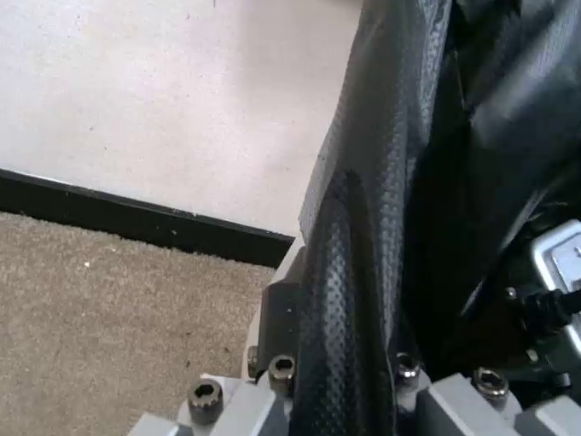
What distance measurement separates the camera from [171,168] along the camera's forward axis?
569mm

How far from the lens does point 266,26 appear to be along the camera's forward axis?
47.9 cm

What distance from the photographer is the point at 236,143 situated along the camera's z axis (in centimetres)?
55.9

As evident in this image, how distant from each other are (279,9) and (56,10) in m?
0.240

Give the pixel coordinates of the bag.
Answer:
[359,270]

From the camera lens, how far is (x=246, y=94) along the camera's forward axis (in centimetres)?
52.2

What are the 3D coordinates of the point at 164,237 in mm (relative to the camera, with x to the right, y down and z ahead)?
(-189, 23, 624)

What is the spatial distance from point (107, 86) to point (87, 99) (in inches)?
1.21

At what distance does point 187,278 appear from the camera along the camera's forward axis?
0.613 m

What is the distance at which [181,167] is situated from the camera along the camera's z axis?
1.872ft

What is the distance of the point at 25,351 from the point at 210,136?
0.963ft

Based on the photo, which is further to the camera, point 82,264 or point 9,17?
point 82,264

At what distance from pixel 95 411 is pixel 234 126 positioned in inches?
12.05

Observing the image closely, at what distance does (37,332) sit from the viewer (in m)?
0.499

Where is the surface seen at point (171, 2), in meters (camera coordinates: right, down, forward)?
(-0.128, -0.175, 0.456)

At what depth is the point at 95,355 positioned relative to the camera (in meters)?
0.506

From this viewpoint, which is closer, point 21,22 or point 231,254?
point 21,22
